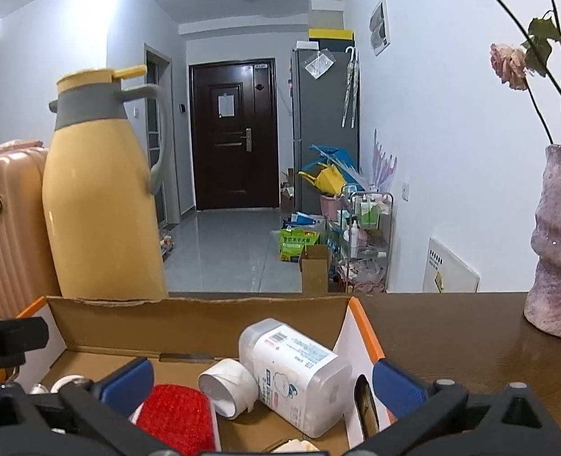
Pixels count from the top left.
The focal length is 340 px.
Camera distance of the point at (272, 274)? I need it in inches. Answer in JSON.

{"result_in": 101.0}

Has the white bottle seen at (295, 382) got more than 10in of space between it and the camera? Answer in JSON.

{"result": false}

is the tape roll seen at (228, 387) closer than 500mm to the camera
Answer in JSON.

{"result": true}

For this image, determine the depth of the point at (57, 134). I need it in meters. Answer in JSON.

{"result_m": 0.314}

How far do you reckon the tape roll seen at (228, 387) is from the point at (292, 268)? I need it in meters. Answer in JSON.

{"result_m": 2.453}

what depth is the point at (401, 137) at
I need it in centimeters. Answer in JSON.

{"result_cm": 169.9}

